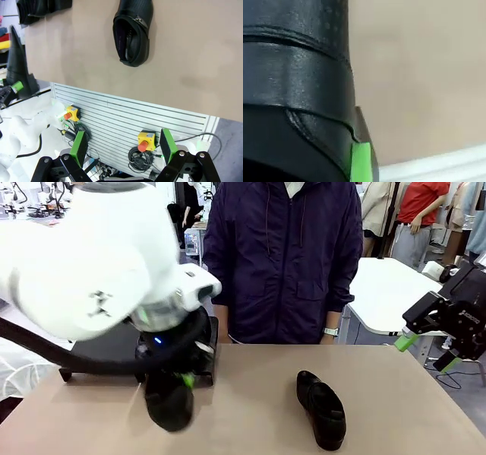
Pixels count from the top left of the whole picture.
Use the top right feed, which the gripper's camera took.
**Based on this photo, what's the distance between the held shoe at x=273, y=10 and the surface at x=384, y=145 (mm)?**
Roughly 318 millimeters

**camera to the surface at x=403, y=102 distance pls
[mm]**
Roughly 403 millimeters

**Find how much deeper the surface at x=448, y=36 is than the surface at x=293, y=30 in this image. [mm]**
Roughly 288 millimeters

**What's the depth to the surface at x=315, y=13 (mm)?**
Roughly 114 millimeters

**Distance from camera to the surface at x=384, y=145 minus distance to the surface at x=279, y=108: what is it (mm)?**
Roughly 305 millimeters

